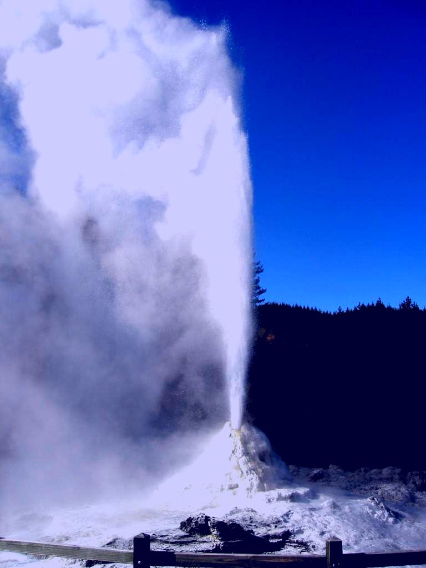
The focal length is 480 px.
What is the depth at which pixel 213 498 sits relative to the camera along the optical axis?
20.3 feet

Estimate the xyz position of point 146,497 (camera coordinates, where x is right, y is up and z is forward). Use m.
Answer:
(-0.94, -3.00, 6.79)

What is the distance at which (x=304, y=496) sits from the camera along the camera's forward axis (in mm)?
5973

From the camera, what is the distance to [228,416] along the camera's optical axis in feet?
32.5

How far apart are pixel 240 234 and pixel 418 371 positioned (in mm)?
5497

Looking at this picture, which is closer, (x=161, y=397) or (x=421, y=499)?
(x=421, y=499)

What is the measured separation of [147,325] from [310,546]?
7181 mm

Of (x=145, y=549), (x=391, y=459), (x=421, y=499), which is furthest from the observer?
(x=391, y=459)

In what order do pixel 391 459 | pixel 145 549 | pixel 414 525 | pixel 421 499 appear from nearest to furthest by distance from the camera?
pixel 145 549
pixel 414 525
pixel 421 499
pixel 391 459

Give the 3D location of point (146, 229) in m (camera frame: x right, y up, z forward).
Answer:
(-1.65, 1.35, 12.05)

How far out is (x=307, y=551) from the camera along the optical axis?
4.47 meters

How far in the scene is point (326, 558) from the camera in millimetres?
3029

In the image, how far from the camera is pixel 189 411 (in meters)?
10.3

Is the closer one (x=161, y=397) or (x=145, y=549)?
(x=145, y=549)

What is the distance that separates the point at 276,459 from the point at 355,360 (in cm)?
449

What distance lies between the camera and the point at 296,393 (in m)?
10.3

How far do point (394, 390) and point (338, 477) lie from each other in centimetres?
339

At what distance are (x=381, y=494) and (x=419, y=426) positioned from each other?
3769 mm

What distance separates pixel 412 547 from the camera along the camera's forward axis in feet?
15.6

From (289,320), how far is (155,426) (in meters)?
5.01

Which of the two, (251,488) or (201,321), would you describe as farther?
(201,321)

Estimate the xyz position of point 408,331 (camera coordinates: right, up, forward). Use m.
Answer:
(4.48, -1.10, 11.06)

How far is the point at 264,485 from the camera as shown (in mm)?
6219
